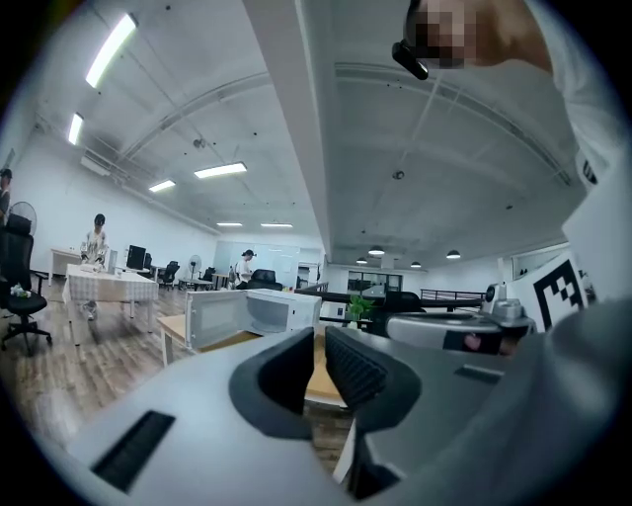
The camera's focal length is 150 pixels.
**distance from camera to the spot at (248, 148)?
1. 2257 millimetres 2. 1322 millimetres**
1.

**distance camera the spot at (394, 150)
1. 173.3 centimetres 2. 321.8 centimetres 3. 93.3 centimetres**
1.

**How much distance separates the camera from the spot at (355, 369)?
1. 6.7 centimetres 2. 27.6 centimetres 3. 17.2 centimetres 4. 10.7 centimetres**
1.

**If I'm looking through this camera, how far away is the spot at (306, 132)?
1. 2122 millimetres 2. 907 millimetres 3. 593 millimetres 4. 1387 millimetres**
2.

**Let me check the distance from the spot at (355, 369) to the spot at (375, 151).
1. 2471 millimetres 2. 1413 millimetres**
1.

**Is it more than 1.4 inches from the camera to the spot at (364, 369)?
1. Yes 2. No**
1.

